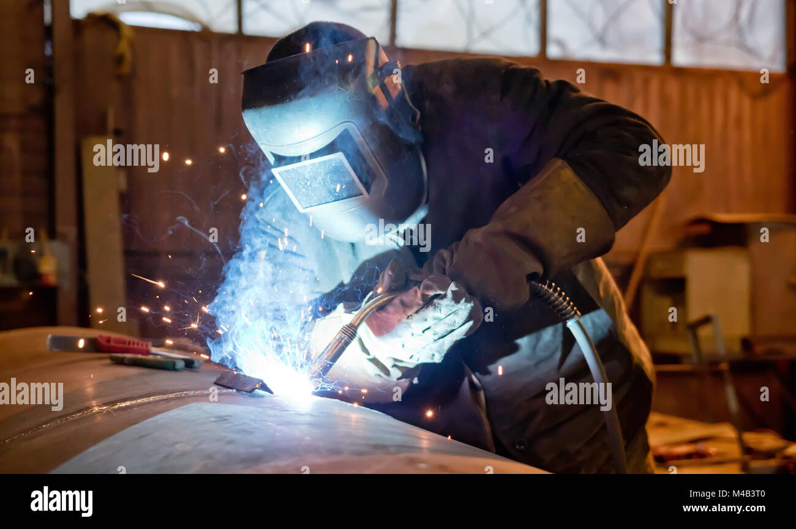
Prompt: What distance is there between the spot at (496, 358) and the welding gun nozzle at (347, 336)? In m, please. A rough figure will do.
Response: It comes to 0.32 meters.

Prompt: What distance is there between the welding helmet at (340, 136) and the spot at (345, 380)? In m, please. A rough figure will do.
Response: It comes to 0.40 meters.

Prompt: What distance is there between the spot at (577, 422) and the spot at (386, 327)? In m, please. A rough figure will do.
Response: It comes to 0.44 meters.

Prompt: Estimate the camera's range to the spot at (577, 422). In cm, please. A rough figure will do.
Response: The depth is 113 centimeters.

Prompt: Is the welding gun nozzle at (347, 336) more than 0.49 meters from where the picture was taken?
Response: Yep.

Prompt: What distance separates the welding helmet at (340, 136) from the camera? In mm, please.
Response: I'd say 936 millimeters.

